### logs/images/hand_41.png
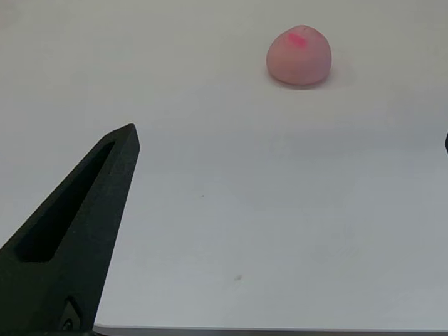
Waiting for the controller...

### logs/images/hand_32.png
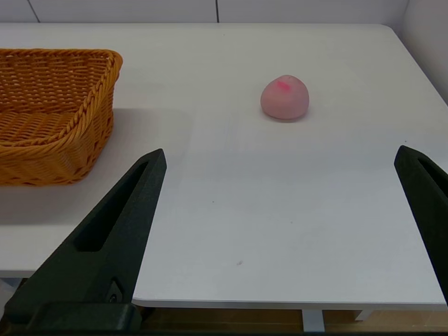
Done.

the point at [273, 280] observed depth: 0.246 metres.
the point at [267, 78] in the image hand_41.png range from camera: 0.399 metres.
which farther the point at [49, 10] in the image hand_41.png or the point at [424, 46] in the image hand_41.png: The point at [49, 10] in the image hand_41.png.
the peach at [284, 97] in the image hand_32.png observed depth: 0.367 metres.
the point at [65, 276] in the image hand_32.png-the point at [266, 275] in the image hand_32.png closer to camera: The point at [65, 276] in the image hand_32.png.
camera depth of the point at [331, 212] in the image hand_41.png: 0.290 metres.
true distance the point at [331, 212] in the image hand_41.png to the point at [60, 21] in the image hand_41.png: 0.404 metres.
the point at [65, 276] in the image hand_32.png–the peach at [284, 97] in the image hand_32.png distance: 0.335 metres.
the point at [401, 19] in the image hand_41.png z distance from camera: 0.461 metres.
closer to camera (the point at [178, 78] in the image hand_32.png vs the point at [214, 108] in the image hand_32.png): The point at [214, 108] in the image hand_32.png.
